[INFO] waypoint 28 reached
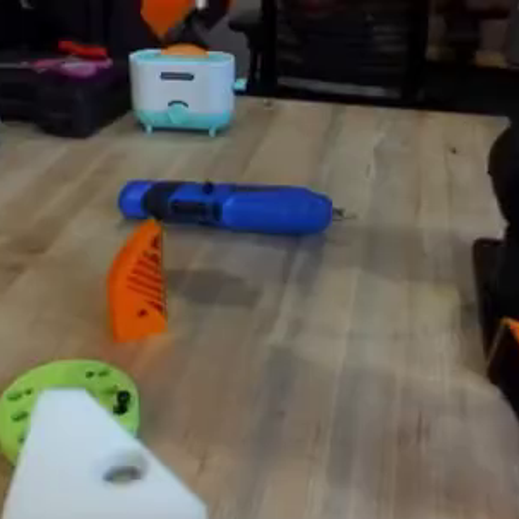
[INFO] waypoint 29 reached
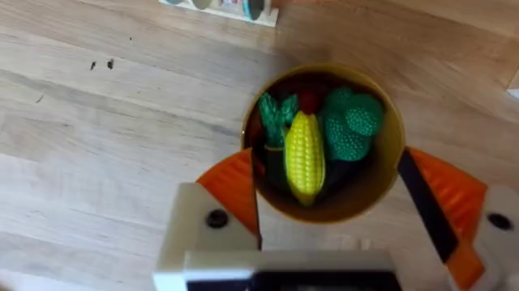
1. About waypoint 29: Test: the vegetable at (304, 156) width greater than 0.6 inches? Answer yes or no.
Yes
